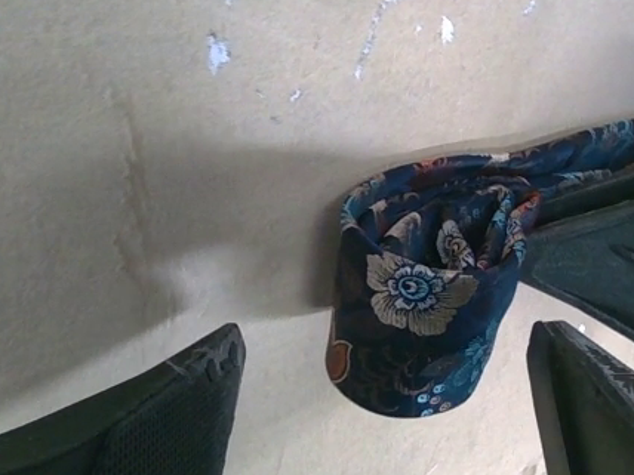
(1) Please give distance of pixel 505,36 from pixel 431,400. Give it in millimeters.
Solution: 116 millimeters
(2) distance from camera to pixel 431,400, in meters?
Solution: 0.161 meters
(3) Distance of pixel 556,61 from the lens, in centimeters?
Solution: 21.3 centimeters
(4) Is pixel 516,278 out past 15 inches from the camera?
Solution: no
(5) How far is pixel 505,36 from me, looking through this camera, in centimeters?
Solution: 19.6 centimeters
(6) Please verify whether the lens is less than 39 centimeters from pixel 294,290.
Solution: yes
